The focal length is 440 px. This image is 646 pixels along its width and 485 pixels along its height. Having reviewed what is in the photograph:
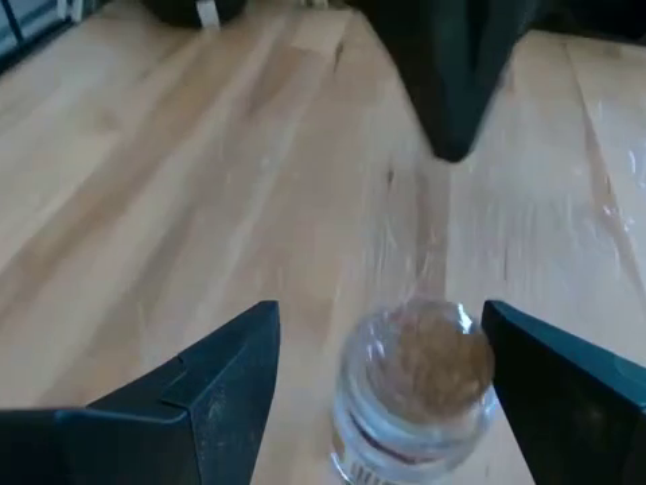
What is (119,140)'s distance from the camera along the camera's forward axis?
9.34 inches

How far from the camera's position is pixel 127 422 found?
45 mm

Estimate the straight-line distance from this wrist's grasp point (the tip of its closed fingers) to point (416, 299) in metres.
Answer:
0.073

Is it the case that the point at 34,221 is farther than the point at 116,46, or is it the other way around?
the point at 116,46

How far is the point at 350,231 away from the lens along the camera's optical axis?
0.201 m

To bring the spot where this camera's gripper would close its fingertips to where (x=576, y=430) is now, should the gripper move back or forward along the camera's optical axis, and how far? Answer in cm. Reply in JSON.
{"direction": "back", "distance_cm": 4.0}

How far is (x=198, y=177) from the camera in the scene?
221mm

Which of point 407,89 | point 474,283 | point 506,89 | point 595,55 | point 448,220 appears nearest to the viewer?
point 407,89

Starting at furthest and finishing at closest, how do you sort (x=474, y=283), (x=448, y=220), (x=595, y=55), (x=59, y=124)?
1. (x=595, y=55)
2. (x=59, y=124)
3. (x=448, y=220)
4. (x=474, y=283)

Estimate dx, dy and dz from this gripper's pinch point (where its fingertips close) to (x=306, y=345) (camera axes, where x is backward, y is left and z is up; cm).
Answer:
(-5.4, 2.1, -1.9)

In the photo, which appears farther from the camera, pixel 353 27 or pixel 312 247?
pixel 353 27

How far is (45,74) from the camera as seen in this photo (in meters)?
0.278

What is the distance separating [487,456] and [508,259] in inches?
3.44

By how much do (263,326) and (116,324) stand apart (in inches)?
3.97

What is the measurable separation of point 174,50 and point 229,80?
0.057 meters

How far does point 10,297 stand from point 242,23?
25.8cm

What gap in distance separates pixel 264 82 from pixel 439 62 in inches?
7.32

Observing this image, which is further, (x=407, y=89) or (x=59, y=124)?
(x=59, y=124)

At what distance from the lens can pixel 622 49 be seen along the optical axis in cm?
34.0

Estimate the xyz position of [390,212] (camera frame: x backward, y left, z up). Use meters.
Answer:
(-0.209, -0.033, 0.015)

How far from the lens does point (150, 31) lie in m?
0.322

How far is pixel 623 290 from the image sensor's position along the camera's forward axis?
183mm

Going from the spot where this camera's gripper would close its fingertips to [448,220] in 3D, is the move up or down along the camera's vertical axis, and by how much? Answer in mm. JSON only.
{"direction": "up", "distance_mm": 30}

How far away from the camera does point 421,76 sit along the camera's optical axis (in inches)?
4.81

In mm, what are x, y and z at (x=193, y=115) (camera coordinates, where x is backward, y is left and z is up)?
(-256, 75, 74)

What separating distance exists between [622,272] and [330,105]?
18.0 cm

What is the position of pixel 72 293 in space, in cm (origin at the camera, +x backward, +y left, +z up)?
(-17.4, 9.8, -2.0)
